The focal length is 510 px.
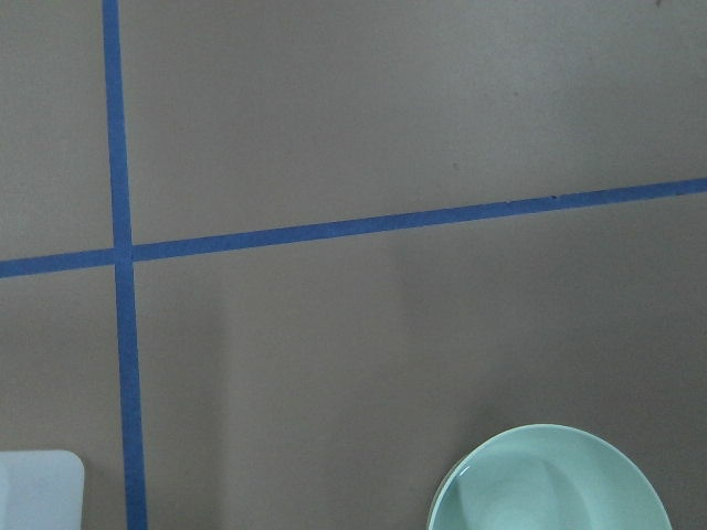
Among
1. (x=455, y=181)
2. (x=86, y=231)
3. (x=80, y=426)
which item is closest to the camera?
(x=80, y=426)

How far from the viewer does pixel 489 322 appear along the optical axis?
0.978ft

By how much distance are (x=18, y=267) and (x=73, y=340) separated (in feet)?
0.171

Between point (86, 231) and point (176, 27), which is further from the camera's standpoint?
point (176, 27)

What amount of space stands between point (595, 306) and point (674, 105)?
0.159m

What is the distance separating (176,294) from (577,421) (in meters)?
0.235

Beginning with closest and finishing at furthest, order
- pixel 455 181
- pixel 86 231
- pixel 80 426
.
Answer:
pixel 80 426 → pixel 86 231 → pixel 455 181

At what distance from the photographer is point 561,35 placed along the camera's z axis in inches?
13.97

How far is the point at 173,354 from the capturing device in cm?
27.6

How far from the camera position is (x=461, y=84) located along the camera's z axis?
337 millimetres

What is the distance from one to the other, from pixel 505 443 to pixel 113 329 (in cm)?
21.8

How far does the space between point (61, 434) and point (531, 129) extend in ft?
1.066

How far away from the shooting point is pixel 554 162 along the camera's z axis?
12.95 inches

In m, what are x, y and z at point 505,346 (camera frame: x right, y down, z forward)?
(0.087, 0.045, 0.295)

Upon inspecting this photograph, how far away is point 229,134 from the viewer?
31.2cm

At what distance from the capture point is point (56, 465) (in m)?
0.255

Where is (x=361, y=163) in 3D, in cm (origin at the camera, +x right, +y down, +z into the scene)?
(0.5, -6.4, 31.6)

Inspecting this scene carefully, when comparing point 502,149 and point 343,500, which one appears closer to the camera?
point 343,500

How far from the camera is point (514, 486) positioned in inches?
10.77

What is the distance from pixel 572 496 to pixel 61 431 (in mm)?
268

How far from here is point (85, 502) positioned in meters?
0.253

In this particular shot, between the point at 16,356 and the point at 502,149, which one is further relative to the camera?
the point at 502,149

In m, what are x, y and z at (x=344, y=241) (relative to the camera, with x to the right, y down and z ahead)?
(-0.006, -0.016, 0.302)
